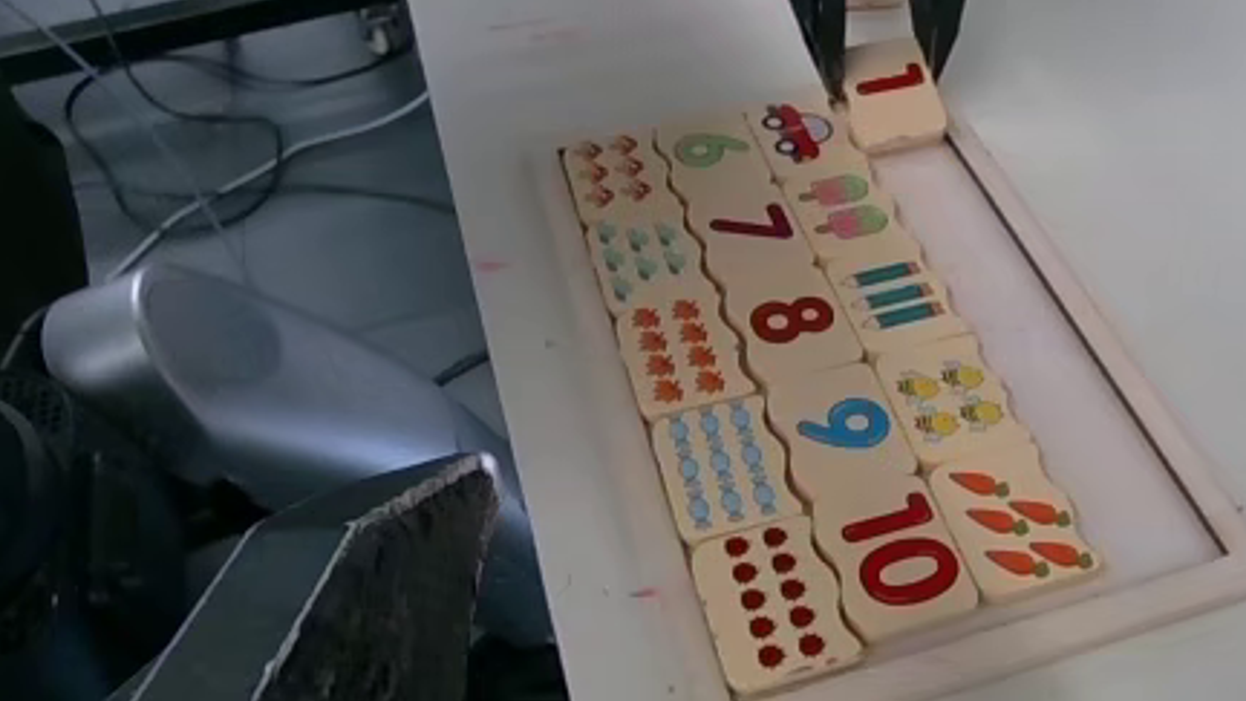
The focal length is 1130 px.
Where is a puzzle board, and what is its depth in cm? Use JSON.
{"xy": [1080, 523], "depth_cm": 25.1}
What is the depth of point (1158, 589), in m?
0.24
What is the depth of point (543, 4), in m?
0.39
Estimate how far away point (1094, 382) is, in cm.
27.8
